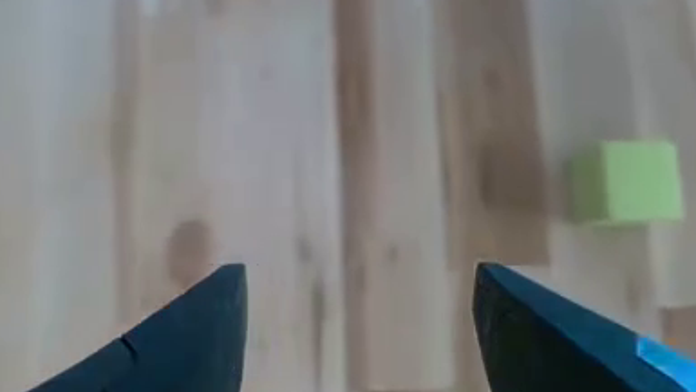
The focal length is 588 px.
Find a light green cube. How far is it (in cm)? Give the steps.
Position in the image: (628, 181)
Edge pixels: (567, 186), (681, 179)
Size in the image = √((681 - 567)² + (186 - 179)²) = 114 px
Actual size ≈ 4.4 cm
Distance from the camera = focal length · actual size / size in the image = 588 · 4.4 / 114 = 22.7 cm
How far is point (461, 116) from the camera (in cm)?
25.9
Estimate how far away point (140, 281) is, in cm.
24.9
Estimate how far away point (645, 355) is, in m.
0.070
